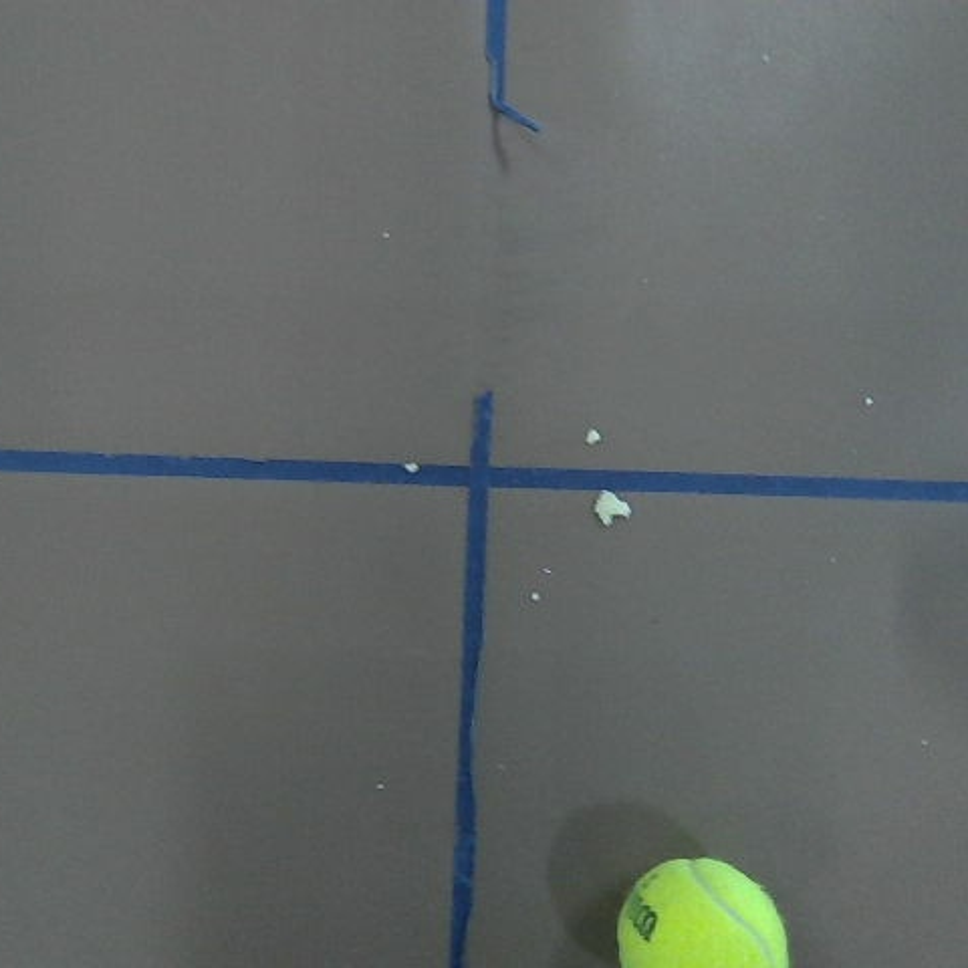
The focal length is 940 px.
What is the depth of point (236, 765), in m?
0.417
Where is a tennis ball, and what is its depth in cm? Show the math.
Pixel: (692, 916)
Opposite edges: (622, 913), (777, 913)
Size in pixels = 777 - 622 = 155 px
Actual size ≈ 6.3 cm
Distance from the camera = focal length · actual size / size in pixels = 940 · 6.3 / 155 = 38.2 cm
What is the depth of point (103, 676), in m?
0.415
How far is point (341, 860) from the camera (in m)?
0.418
